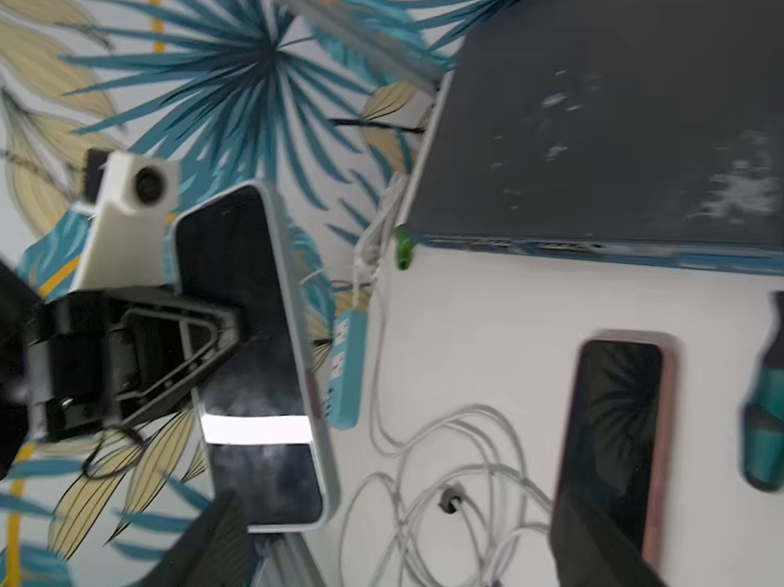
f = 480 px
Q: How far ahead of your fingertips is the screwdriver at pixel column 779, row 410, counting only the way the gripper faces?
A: 12.1 centimeters
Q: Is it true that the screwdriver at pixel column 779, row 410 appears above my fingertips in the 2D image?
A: yes
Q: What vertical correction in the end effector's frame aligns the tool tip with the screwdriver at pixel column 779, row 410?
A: down: 9.2 centimeters
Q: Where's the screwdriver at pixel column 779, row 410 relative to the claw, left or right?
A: right
